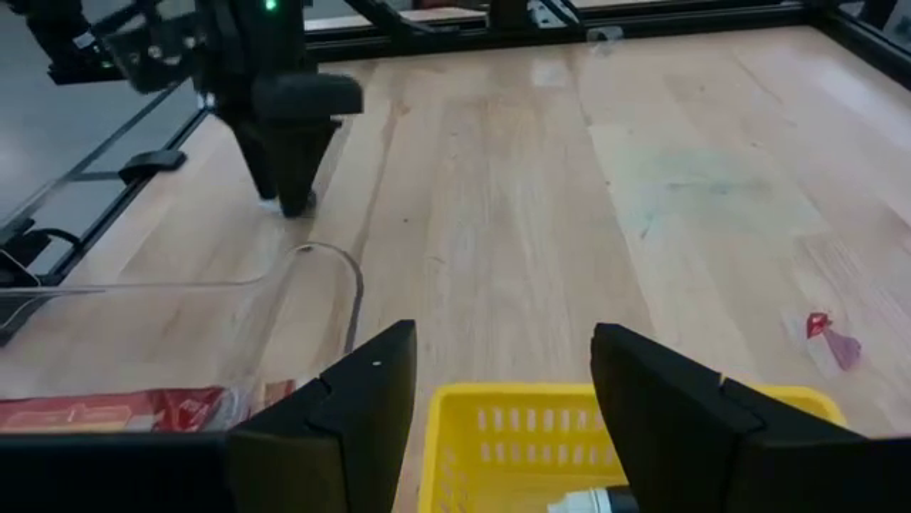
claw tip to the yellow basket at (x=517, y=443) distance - 0.117 m
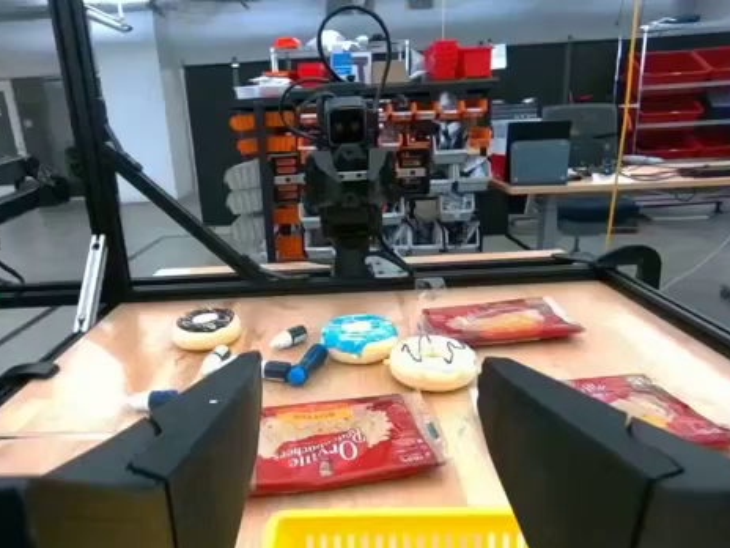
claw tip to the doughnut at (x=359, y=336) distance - 0.435 m
